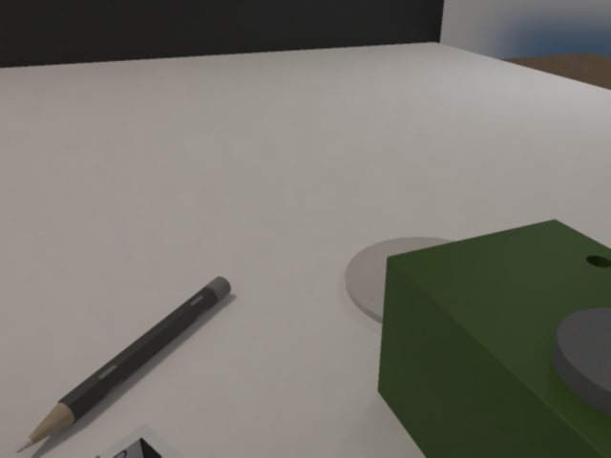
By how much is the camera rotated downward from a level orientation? 27 deg.
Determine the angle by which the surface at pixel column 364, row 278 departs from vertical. 90 deg.
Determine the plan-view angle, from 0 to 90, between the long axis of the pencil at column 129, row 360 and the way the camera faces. 29 deg.
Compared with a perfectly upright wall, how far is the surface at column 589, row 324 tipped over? 90 deg.
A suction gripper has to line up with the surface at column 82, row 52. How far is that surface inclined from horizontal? 90 deg.
